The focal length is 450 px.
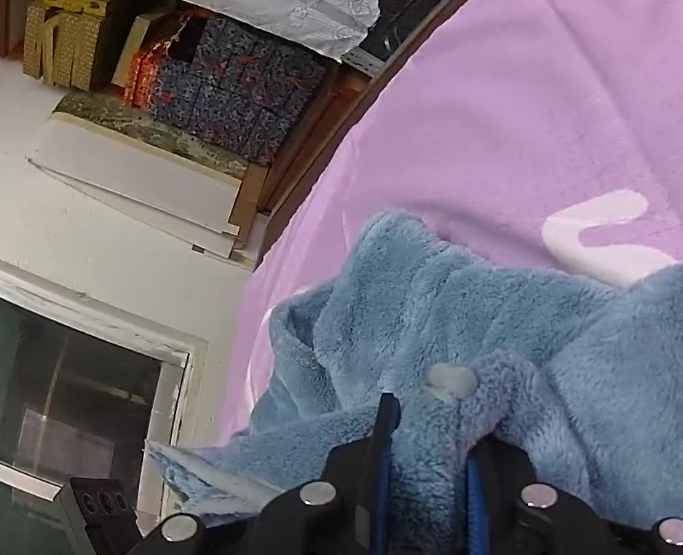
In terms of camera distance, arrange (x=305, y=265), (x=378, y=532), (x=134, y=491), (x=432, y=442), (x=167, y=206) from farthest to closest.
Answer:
(x=167, y=206)
(x=134, y=491)
(x=305, y=265)
(x=432, y=442)
(x=378, y=532)

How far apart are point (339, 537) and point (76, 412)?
1482mm

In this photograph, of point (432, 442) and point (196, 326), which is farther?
point (196, 326)

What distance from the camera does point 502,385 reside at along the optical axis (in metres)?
0.100

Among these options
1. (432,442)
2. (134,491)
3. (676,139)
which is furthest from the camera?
(134,491)

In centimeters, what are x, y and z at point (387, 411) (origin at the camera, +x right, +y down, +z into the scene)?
(1.1, 3.2, 10.4)

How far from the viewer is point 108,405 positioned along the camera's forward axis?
1269mm

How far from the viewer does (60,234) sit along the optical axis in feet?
4.084

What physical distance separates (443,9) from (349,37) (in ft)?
2.041

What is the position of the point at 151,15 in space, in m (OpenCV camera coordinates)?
(-0.691, -0.874, 1.236)

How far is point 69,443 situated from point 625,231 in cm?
151.7

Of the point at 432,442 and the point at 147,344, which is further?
the point at 147,344

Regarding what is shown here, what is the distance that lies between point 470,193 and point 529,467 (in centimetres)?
17.3

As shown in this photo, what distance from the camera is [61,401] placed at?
3.936 feet

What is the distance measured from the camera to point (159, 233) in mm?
1405

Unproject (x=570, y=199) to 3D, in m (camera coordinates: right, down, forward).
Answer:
(0.089, -0.032, 0.159)

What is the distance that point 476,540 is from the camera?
0.221 ft

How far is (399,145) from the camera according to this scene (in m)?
0.343

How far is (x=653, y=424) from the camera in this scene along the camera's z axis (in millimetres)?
78

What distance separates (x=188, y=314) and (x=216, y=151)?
594 millimetres

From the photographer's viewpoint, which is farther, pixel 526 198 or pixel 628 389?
pixel 526 198

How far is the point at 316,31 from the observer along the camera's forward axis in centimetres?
93.1

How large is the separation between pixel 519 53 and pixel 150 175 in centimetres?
142.5
